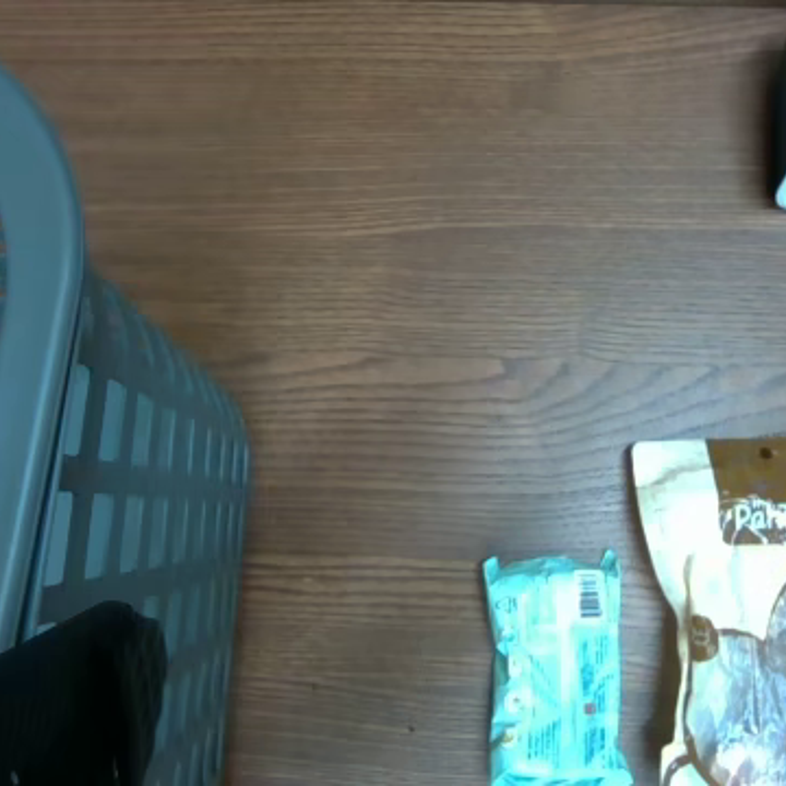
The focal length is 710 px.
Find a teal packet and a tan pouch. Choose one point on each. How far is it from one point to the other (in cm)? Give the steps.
Teal packet: at (553, 597), depth ~ 39.5 cm
Tan pouch: at (771, 511), depth ~ 39.0 cm
Gap in the image plane ~ 12.9 cm
Depth gap = 39.5 - 39.0 = 0.5 cm
Distance = sqrt(gap in the image plane**2 + depth gap**2) = sqrt(12.9**2 + 0.5**2) = 12.9 cm
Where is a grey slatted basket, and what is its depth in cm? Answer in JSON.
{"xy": [18, 446], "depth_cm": 13.1}
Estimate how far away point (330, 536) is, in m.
0.42
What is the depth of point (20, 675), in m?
0.07
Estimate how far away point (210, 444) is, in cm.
33.4
